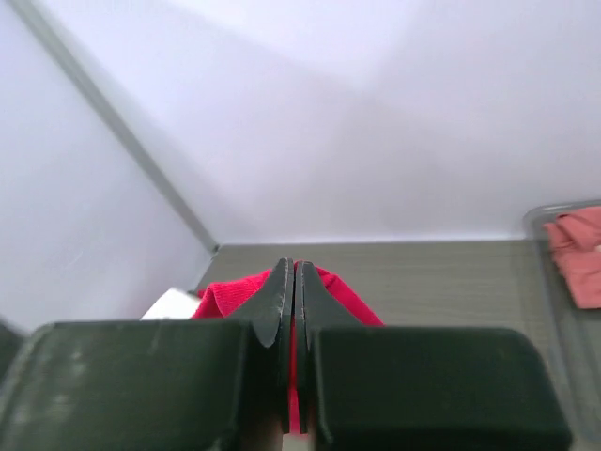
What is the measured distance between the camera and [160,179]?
1.029 m

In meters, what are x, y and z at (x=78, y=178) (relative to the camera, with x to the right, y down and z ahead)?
(-0.528, -0.109, 0.862)

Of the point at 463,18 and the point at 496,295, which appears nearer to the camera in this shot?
the point at 463,18

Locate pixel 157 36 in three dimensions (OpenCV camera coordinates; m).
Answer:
(-0.280, -0.366, 0.706)

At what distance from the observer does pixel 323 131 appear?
2.451 ft

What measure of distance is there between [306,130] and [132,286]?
0.625 m

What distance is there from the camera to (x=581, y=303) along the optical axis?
59.8 cm

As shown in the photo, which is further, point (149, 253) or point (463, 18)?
point (149, 253)

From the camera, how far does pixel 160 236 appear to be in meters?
1.063

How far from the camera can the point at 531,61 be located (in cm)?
53.9

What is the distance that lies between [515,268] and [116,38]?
92.0cm

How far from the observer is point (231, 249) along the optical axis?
111.6cm

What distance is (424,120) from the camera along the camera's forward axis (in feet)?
2.165

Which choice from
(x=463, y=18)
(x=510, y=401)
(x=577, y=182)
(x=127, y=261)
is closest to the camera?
(x=510, y=401)

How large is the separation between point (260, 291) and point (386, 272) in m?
0.756

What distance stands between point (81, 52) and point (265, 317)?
0.945 m

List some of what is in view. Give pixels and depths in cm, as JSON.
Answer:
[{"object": "pink shirt", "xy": [577, 254], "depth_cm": 62.5}]

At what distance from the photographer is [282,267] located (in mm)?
132
